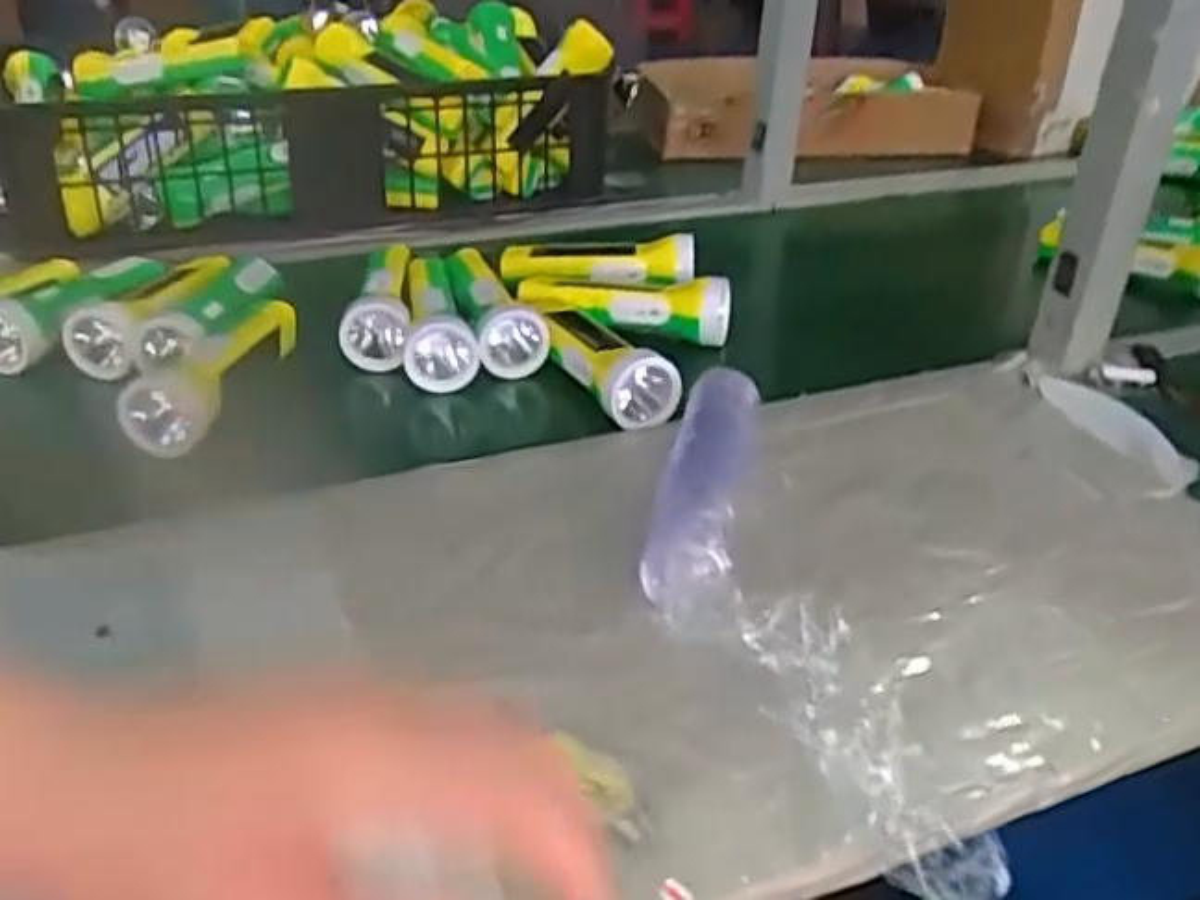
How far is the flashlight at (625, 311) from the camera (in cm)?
83.5
